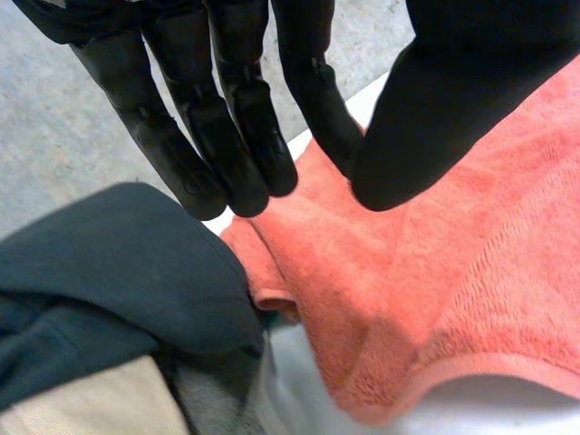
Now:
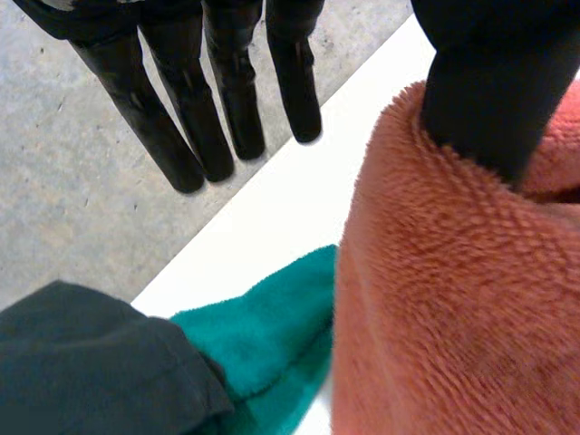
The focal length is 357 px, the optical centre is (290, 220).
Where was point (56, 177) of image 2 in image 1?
[71, 139]
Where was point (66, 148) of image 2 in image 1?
[86, 115]
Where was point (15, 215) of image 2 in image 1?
[28, 166]
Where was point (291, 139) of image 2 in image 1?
[285, 145]
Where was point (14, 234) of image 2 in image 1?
[22, 183]
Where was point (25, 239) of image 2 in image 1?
[31, 190]
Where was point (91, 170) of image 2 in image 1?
[104, 140]
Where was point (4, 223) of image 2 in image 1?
[16, 172]
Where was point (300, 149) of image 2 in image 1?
[292, 154]
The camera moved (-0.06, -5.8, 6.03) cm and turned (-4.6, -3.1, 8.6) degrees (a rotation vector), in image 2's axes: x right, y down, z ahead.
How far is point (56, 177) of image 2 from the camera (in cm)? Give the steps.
In image 1: (71, 139)
Lens distortion: small
Corrected for the turn = (71, 139) rotated by (4.6, 3.1, -8.6) degrees = (82, 144)
Parallax in y = 144 - 177 = -33 px
Pixels from centre = 144 - 220 = -76 px
Depth = (focal length * move down - pixels from centre * move ahead) / parallax = (357 * (-5.8) - (-76) * 6.03) / (-33) = (-2070.6 - (-458.28)) / (-33) = -1612.32 / (-33) = 48.9 cm
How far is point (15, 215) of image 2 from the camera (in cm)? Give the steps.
In image 1: (28, 166)
Lens distortion: small
Corrected for the turn = (28, 166) rotated by (4.6, 3.1, -8.6) degrees = (47, 177)
Parallax in y = 177 - 215 = -38 px
Pixels from centre = 177 - 220 = -43 px
Depth = (focal length * move down - pixels from centre * move ahead) / parallax = (357 * (-5.8) - (-43) * 6.03) / (-38) = (-2070.6 - (-259.29)) / (-38) = -1811.31 / (-38) = 47.7 cm
